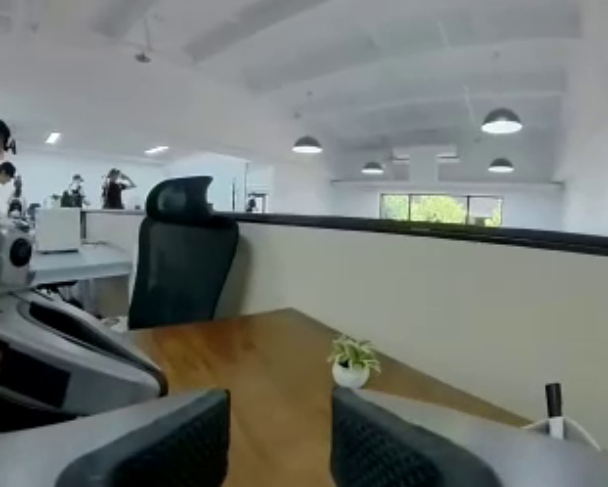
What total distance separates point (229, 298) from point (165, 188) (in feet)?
1.612

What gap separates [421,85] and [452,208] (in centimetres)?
253.4

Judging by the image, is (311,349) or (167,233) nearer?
(311,349)

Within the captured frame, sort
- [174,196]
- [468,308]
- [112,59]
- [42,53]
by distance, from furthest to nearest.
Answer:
1. [112,59]
2. [42,53]
3. [174,196]
4. [468,308]

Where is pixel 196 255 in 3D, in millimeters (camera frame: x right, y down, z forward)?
(-374, 41, 985)

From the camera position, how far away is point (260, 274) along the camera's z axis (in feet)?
3.214

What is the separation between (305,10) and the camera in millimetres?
3158

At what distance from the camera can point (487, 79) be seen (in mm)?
3958

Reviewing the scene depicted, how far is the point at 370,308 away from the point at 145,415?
727 mm

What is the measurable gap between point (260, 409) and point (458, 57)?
16.227 ft

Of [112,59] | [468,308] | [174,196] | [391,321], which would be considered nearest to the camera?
[468,308]

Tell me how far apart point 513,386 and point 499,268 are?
0.270 meters

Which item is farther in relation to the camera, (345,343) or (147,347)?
(147,347)

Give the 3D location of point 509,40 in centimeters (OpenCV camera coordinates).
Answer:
(277.6, -268.7, 306.6)

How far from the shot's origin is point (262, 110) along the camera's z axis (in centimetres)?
567.7

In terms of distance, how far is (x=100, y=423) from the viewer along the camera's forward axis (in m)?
0.057

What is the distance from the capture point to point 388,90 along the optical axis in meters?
4.788

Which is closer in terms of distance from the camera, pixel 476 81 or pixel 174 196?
pixel 174 196

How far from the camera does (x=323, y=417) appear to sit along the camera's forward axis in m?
0.404

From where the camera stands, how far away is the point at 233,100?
17.435 ft

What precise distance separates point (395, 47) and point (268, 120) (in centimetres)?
297.5

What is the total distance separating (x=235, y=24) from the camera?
3418 mm

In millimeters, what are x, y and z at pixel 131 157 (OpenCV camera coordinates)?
(-3269, -1657, 4989)
